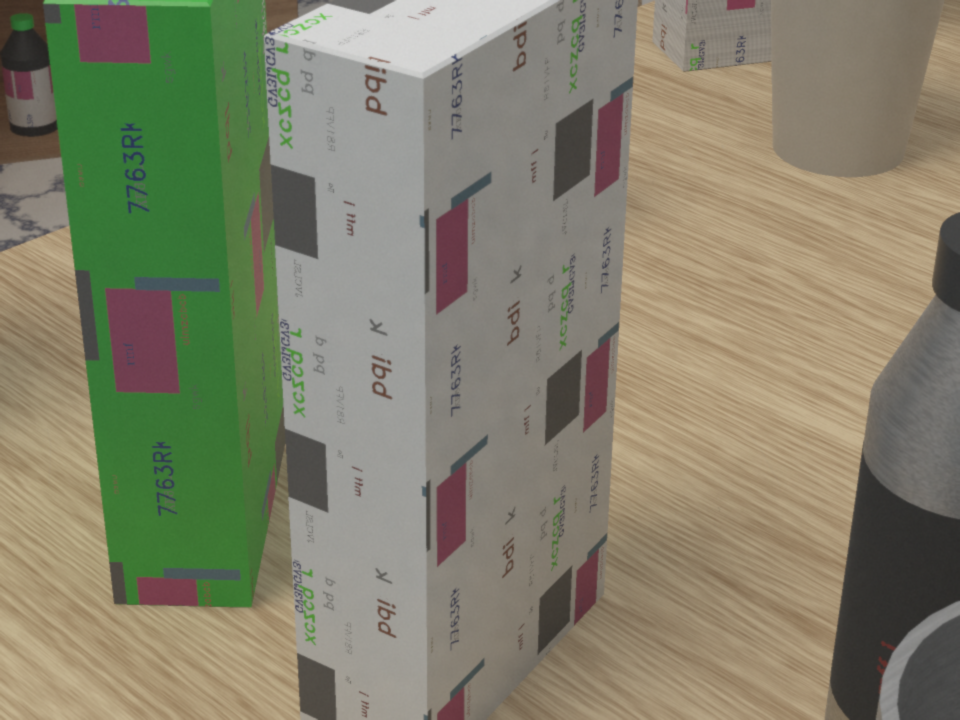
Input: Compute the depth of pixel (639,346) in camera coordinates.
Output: It's 25.2 inches away.
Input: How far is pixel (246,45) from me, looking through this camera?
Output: That's 19.0 inches.
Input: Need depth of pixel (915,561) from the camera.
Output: About 16.6 inches from the camera.
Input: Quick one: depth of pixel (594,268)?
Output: That's 17.9 inches.
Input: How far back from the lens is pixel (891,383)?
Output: It's roughly 16.5 inches from the lens.
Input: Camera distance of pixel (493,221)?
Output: It's about 15.9 inches away.
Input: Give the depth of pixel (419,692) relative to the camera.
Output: Estimated at 17.6 inches.
